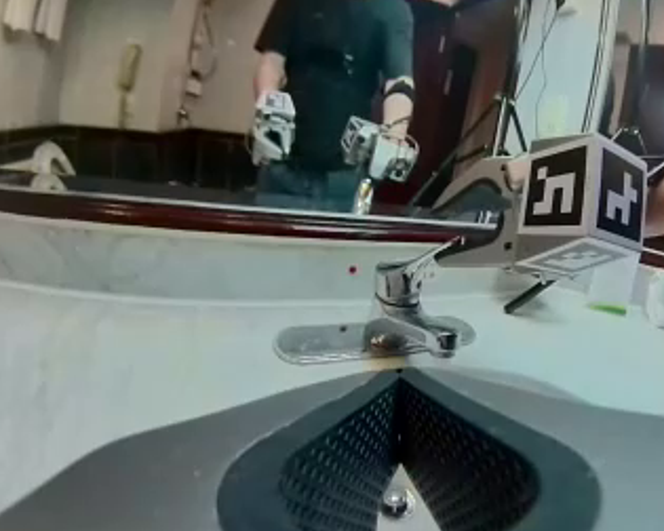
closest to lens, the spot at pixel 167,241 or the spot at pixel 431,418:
The spot at pixel 431,418.
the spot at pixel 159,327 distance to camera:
374 mm.
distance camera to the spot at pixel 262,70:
855 mm.
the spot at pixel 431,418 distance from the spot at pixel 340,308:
375 mm.
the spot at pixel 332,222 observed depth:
421 mm.
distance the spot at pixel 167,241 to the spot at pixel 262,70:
722 mm.
